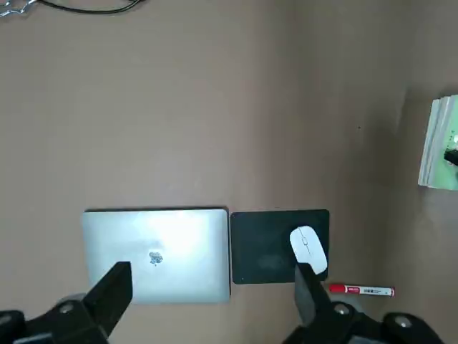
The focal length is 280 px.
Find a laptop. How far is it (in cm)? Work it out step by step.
Location: (175, 249)
Opposite edges: (86, 257), (228, 255)
Size in pixels = √((228 - 86)² + (257 - 255)²) = 142 px
Real size ≈ 30.4 cm
Depth = focal length · real size / size in pixels = 280 · 30.4 / 142 = 59.9 cm
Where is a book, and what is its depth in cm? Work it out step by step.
Location: (438, 173)
Opposite edges: (437, 99), (437, 188)
Size in pixels = 188 - 99 = 89 px
Real size ≈ 17.2 cm
Depth = focal length · real size / size in pixels = 280 · 17.2 / 89 = 54.1 cm
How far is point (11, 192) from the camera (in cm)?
57.7
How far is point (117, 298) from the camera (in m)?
0.123
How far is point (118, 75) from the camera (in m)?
0.540
